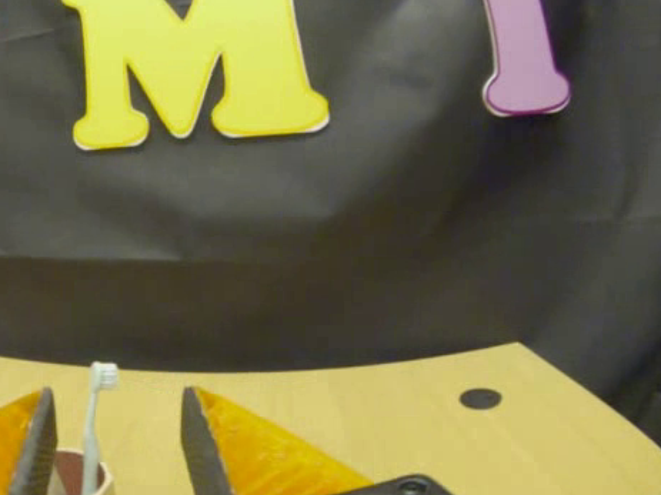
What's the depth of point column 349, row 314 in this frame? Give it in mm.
Somewhere near 640 mm.

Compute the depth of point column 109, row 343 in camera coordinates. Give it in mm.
Roughly 606 mm from the viewpoint.

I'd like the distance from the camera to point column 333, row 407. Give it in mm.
539 mm.

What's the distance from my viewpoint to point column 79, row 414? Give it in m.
Point column 79, row 414 sits about 0.452 m away.

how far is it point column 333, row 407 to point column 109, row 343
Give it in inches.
It's about 13.4 in.

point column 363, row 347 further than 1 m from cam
no

